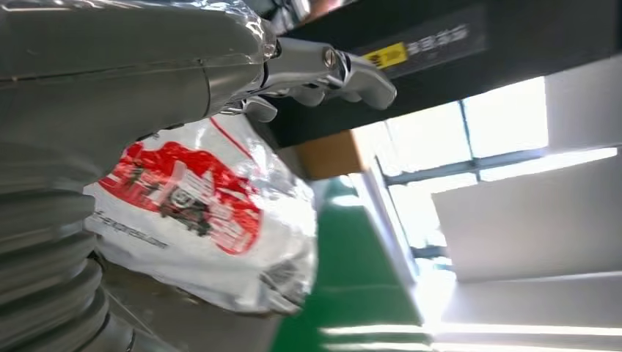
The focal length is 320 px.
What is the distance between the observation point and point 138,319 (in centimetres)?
24.5

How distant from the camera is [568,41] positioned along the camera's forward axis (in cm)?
30.6

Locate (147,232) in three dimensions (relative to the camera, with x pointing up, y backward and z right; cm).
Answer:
(-3.1, -18.1, -9.4)

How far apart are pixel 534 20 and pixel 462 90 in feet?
0.288

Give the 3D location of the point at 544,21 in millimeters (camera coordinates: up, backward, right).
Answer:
(152, -304, 226)

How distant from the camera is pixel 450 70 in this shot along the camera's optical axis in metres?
0.346

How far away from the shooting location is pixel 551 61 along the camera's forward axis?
31.7cm

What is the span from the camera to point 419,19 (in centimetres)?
32.0

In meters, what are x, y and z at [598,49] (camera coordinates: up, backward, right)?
(0.123, -0.301, 0.275)

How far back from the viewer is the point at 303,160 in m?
0.535

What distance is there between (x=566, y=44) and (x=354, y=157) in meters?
0.295

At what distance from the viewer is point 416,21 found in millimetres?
321

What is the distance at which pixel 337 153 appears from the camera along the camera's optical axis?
521mm

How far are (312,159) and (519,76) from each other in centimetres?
30.7

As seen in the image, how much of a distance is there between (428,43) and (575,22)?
0.131 meters

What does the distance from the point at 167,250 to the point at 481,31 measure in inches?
13.76

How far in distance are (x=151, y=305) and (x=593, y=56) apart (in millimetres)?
463

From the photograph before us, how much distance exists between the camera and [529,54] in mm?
320
